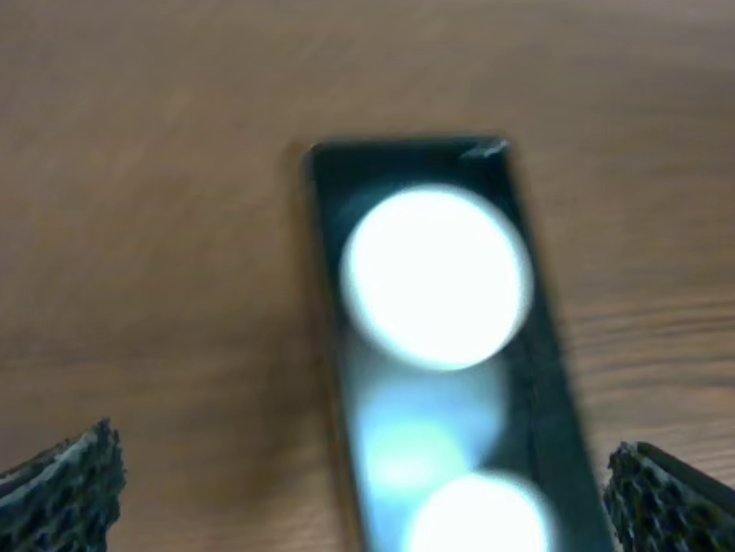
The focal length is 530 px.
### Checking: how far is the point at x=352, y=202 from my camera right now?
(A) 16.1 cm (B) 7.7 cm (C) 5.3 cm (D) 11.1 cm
A

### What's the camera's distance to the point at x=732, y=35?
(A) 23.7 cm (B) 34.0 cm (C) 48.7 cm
A

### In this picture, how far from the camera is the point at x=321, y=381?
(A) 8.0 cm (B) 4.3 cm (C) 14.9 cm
C

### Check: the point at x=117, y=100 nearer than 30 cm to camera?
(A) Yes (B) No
A

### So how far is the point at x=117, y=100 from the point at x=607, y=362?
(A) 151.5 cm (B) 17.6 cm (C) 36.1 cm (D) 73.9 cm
B

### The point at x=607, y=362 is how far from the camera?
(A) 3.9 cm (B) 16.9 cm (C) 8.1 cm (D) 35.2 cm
B

